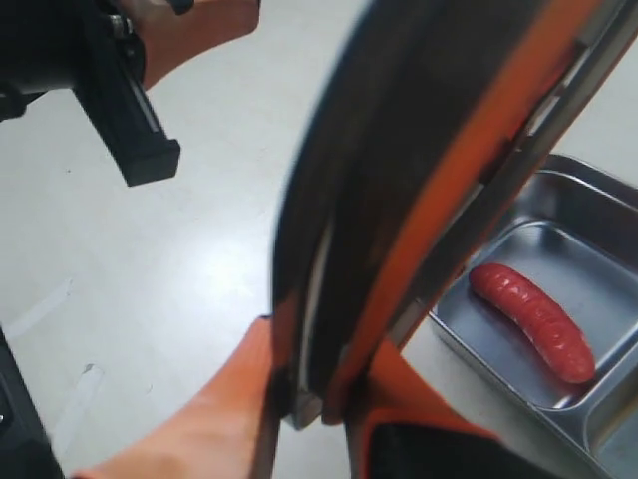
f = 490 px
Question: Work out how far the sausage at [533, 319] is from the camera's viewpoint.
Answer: Its depth is about 31.5 centimeters.

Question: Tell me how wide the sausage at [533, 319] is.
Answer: The sausage at [533, 319]: about 2.9 centimeters.

